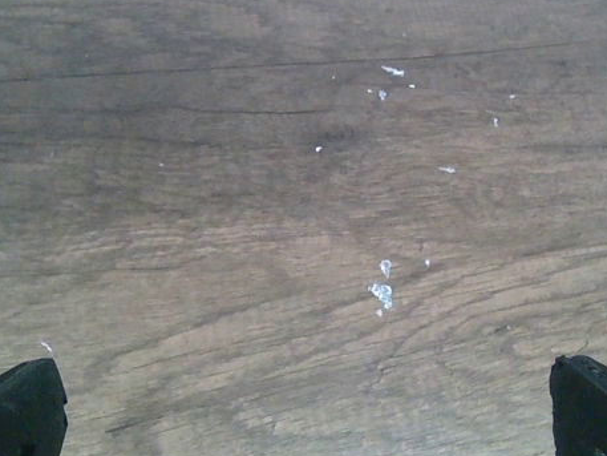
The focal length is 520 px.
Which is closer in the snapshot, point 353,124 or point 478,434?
point 478,434

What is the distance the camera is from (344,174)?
0.30 meters

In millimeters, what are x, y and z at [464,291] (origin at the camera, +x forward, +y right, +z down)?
(296, 91, 36)

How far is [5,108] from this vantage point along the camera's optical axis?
0.908ft

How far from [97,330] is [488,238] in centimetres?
22.0

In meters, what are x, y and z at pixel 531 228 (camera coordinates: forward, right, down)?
(0.313, 0.137, 0.000)

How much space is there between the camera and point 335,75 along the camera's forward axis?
316mm

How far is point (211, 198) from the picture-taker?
0.28 meters

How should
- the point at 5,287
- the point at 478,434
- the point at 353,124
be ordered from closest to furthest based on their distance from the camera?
the point at 5,287 → the point at 478,434 → the point at 353,124

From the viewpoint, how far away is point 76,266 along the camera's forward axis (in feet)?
0.86

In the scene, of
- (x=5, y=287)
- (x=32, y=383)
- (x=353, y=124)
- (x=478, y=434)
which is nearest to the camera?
(x=32, y=383)

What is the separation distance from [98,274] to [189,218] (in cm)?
5.3

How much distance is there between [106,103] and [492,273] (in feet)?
0.79

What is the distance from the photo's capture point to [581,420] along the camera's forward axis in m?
0.09

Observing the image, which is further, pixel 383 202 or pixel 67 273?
pixel 383 202

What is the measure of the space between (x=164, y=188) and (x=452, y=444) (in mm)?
203

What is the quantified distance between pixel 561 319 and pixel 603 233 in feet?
0.21

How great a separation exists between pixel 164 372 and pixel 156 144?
0.397 ft

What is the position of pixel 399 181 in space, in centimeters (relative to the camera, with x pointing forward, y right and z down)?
(30.5, 5.6, -2.8)

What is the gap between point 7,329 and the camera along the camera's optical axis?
25.2 centimetres

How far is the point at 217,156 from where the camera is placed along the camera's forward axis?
0.29 m

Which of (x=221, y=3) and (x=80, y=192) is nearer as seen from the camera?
(x=80, y=192)

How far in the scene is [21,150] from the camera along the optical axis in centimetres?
27.3
